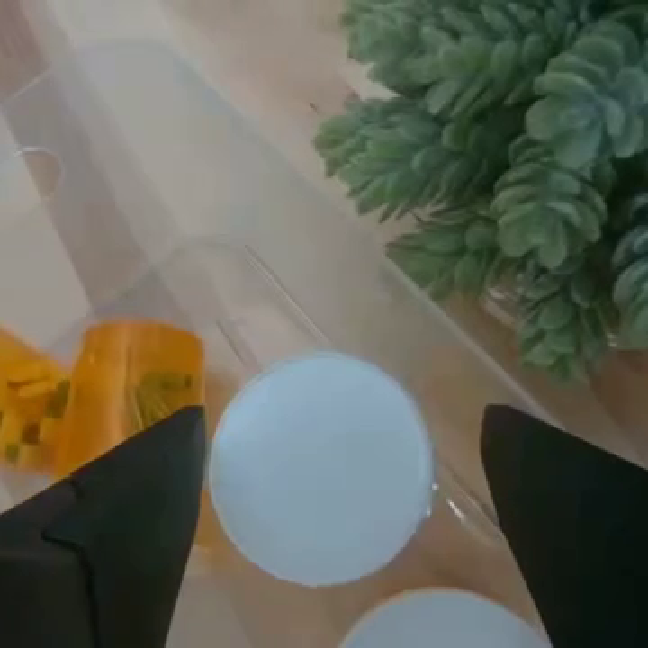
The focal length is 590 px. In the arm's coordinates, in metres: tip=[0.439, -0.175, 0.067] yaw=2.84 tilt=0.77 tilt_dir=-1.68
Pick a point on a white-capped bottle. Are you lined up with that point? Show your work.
White-capped bottle: pixel (321, 468)
Where the gripper would land if lowered vertically: (350, 431)
Gap right in the picture ≈ -0.006 m
Gap up in the picture ≈ -0.007 m
Picture right, in the arm's axes = (cos(yaw), sin(yaw)) = (cos(2.84), sin(2.84)) = (-0.955, 0.297)
Picture up, in the arm's axes = (-sin(yaw), cos(yaw)) = (-0.297, -0.955)
Move = gap right × picture right + gap up × picture up = -0.006 × (-0.955, 0.297) + (-0.007) × (-0.297, -0.955) = (0.008, 0.005) m
Target = tip + move = (0.439, -0.175) + (0.008, 0.005) = (0.447, -0.170) m
Distance to move = √(0.008² + 0.005²) = 0.009 m
Lined up (within 0.02 m)? 0.009 < 0.02, so yes
